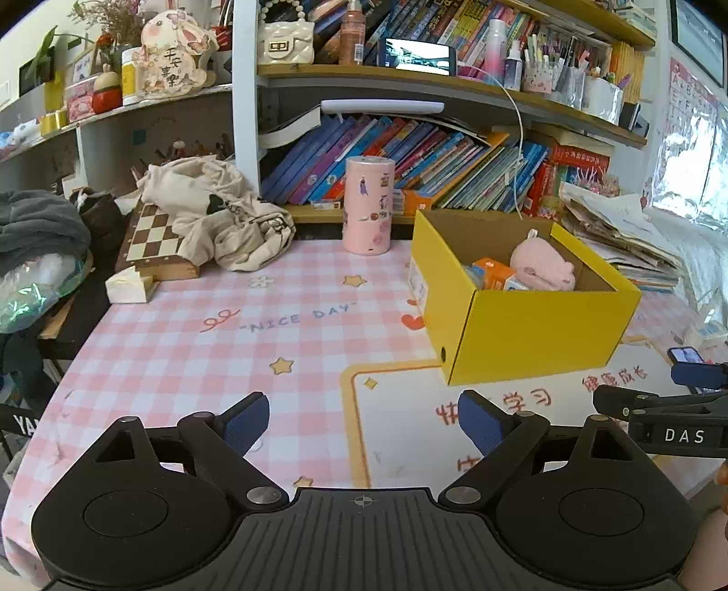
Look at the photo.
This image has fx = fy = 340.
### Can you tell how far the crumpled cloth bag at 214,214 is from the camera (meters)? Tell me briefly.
0.477 m, roughly.

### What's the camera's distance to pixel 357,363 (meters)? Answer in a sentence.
It's 0.368 m away.

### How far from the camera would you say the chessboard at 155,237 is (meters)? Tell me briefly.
0.475 m from the camera.

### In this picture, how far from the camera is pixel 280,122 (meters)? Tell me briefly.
Roughly 0.738 m.

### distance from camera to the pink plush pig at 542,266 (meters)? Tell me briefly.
0.427 m.

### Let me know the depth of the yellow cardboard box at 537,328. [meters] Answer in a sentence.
It's roughly 0.309 m from the lens.

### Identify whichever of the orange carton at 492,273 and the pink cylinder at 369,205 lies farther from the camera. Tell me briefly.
Probably the pink cylinder.

